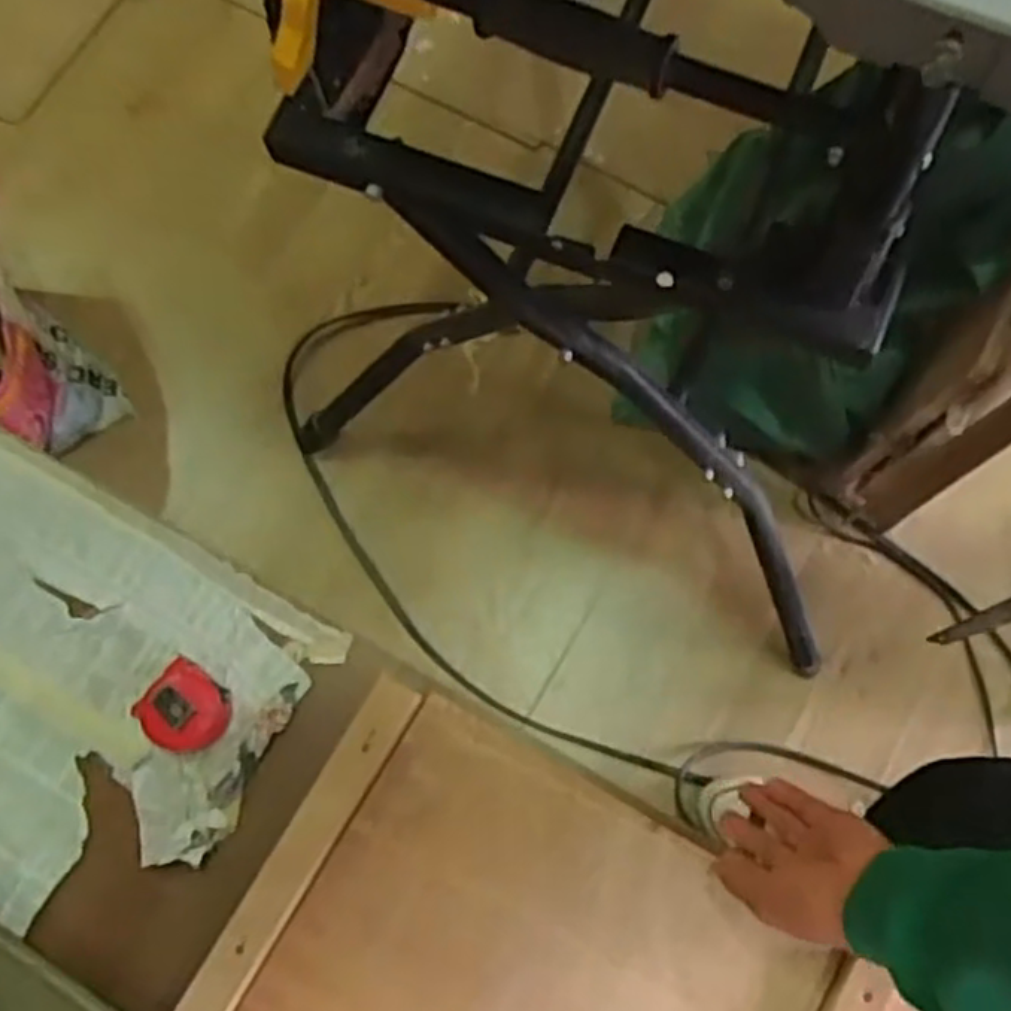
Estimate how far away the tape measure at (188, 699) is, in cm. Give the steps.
Opposite edges: (212, 677), (152, 745)
Physical span: about 7.1 cm
Span in pixels = sqrt((212 - 152)^2 + (745 - 677)^2) = 91 px
Focal length: about 980 px
Distance from the camera = focal length * physical span / span in pixels = 980 * 7.1 / 91 = 76.5 cm
